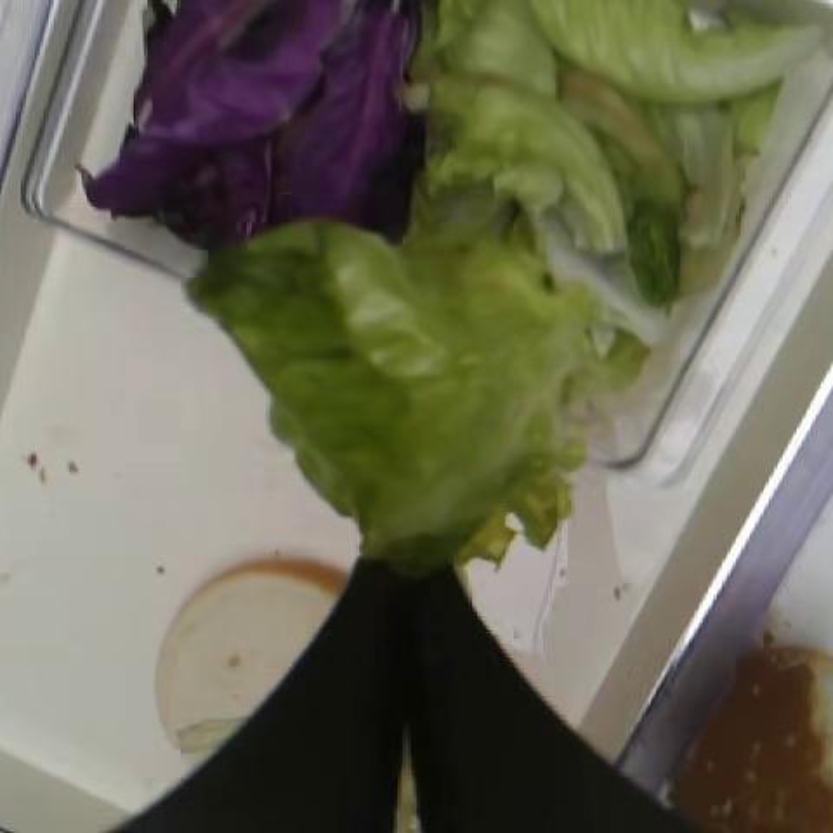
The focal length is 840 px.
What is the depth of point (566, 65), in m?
0.232
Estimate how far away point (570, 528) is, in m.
0.282
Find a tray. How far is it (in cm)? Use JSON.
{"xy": [655, 426], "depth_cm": 27.2}
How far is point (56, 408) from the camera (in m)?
0.305
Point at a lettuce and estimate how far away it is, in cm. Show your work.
Pixel: (642, 44)
Endpoints: (559, 52), (813, 52)
Size in the image = 813 − 559 = 254 px
Physical size ≈ 6.5 cm
Distance = focal length × physical size ÷ size in the image = 840 × 6.5 ÷ 254 = 21.5 cm
